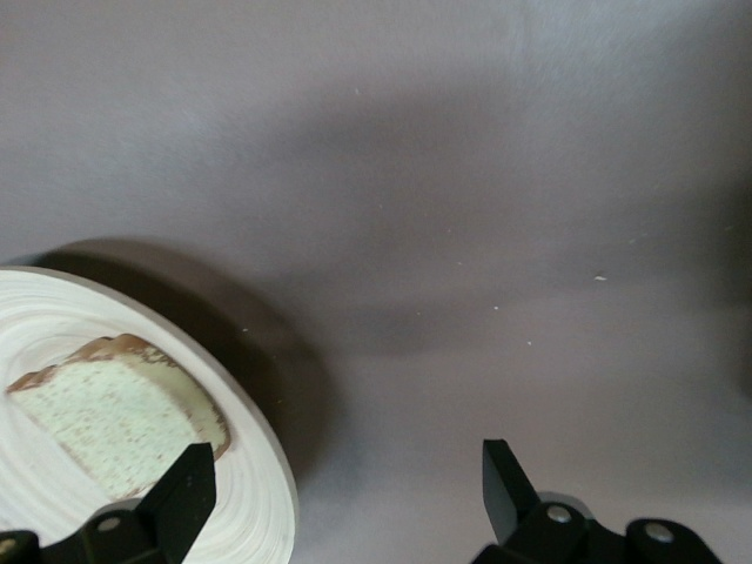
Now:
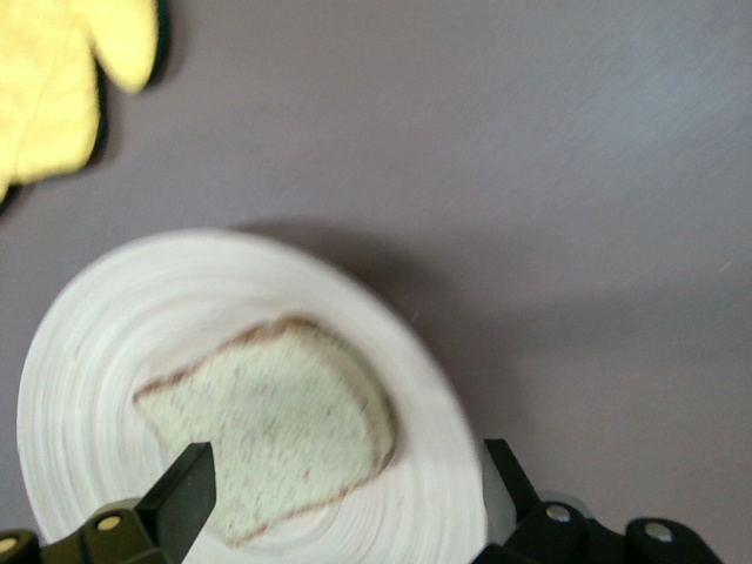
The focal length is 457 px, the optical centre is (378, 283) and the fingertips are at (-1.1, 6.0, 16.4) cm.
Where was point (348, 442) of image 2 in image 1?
[184, 438]
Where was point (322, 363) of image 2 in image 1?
[150, 382]
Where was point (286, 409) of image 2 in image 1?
[132, 412]
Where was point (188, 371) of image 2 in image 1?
[47, 377]
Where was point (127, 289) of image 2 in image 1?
out of view
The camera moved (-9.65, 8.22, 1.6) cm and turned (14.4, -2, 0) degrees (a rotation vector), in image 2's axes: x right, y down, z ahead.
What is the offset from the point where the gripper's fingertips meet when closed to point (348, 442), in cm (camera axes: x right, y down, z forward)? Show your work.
In image 1: (184, 438)
Lens distortion: small
With the camera's turn undone = (184, 438) rotated by (-14.4, 2, 0) degrees = (179, 578)
Shift in x = 179 − 348 = -169 px
Pixels from centre = 179 − 378 = -199 px
Depth = (focal length × move right − pixels from centre × move ahead) ÷ shift = (457 × (-9.65) − (-199) × 1.6) ÷ (-169) = (-4410.05 − (-318.4)) ÷ (-169) = -4091.65 ÷ (-169) = 24.2 cm
Right of the camera = (x − centre x) × depth ÷ focal length = (348 − 378) × 24.2 ÷ 457 = -1.6 cm
Down from the camera = (y − centre y) × depth ÷ focal length = (442 − 283) × 24.2 ÷ 457 = 8.4 cm
Offset = (right, down, depth) − fingertips = (-1.6, 8.4, 24.2) − (-1.1, 6.0, 16.4) = (-0.5, 2.4, 7.8) cm
Between the fingers? no
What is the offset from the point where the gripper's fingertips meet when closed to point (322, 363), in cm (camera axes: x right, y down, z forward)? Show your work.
In image 1: (150, 382)
Lens distortion: small
With the camera's turn undone = (150, 382) rotated by (-14.4, 2, 0) degrees = (150, 509)
Shift in x = 150 − 322 = -172 px
Pixels from centre = 150 − 378 = -228 px
Depth = (focal length × move right − pixels from centre × move ahead) ÷ shift = (457 × (-9.65) − (-228) × 1.6) ÷ (-172) = (-4410.05 − (-364.8)) ÷ (-172) = -4045.25 ÷ (-172) = 23.5 cm
Right of the camera = (x − centre x) × depth ÷ focal length = (322 − 378) × 23.5 ÷ 457 = -2.9 cm
Down from the camera = (y − centre y) × depth ÷ focal length = (363 − 283) × 23.5 ÷ 457 = 4.1 cm
Offset = (right, down, depth) − fingertips = (-2.9, 4.1, 23.5) − (-1.1, 6.0, 16.4) = (-1.8, -1.9, 7.1) cm
Between the fingers? no
